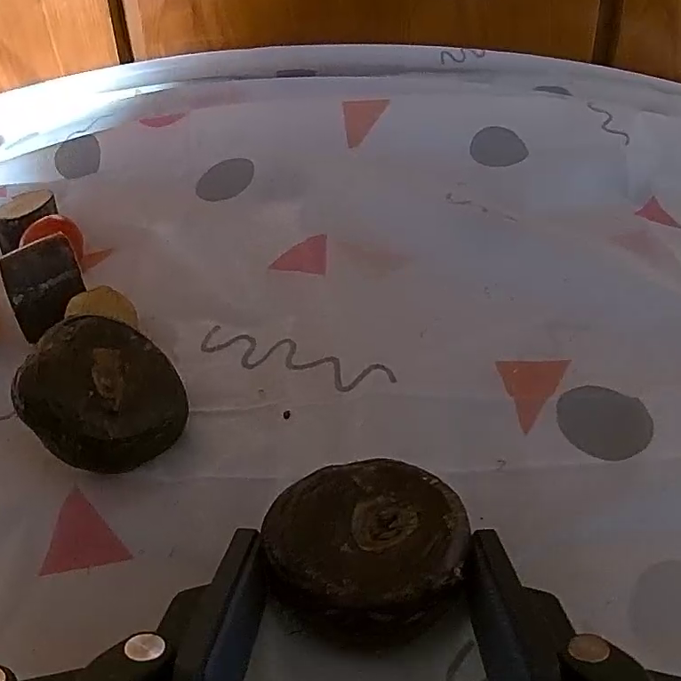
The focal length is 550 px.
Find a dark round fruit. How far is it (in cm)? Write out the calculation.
Location: (364, 545)
Opposite edges: (269, 568), (469, 537)
Apparent span = sqrt((469 - 269)^2 + (568 - 537)^2) = 202 px
Actual span: about 4.1 cm
Depth = focal length * actual span / apparent span = 550 * 4.1 / 202 = 11.2 cm
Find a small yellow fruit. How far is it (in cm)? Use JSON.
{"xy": [101, 300], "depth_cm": 16.0}
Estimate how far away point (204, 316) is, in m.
0.18
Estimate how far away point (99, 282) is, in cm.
20.2
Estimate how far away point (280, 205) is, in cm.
23.4
